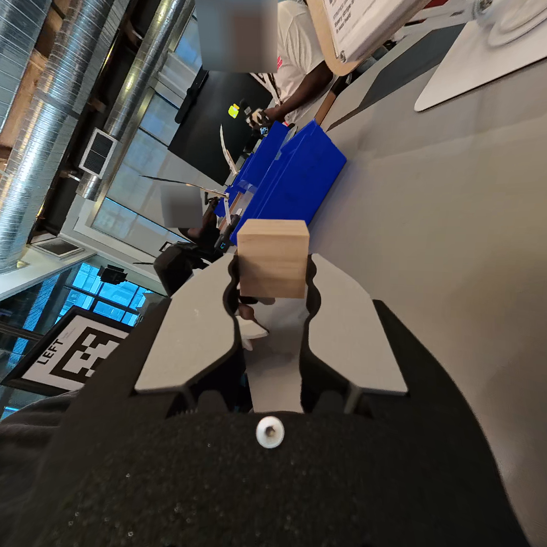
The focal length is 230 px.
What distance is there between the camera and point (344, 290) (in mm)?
97

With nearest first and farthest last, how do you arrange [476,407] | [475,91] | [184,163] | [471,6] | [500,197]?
[476,407], [500,197], [475,91], [471,6], [184,163]

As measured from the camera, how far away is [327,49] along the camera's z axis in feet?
1.084

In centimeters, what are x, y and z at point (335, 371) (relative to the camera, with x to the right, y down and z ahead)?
(1.8, 2.8, 6.5)

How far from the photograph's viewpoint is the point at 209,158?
368.4cm

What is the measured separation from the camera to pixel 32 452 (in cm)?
26.7

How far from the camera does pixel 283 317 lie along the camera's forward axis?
38.4cm

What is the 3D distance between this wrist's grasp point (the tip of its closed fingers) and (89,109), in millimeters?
5326

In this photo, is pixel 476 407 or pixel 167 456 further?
pixel 476 407

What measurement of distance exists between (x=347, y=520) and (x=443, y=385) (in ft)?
0.141

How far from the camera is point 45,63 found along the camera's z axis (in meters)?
2.541

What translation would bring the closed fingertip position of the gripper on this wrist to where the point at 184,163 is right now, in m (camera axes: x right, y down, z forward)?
(-1.829, -2.253, 4.572)

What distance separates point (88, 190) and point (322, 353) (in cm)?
516.6

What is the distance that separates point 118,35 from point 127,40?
62.0cm

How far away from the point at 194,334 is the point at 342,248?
293mm

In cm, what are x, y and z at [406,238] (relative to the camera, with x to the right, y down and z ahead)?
(14.0, -3.6, 24.2)

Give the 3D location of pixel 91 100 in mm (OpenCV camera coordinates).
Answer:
(-2741, -2596, 3448)

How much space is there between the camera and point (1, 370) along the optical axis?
10.393 ft

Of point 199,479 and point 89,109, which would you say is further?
point 89,109

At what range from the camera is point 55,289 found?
420.3cm

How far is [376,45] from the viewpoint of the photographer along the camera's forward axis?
10.33 inches

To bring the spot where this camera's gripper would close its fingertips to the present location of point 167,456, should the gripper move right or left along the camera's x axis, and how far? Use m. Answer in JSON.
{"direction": "left", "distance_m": 0.020}

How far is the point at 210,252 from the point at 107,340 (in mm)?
729

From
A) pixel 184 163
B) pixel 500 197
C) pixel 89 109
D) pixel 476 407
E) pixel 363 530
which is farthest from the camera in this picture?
pixel 184 163

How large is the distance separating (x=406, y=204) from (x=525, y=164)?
9.7 centimetres

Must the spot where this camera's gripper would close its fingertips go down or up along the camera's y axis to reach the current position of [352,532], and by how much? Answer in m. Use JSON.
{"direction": "down", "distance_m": 0.052}

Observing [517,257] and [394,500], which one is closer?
[394,500]
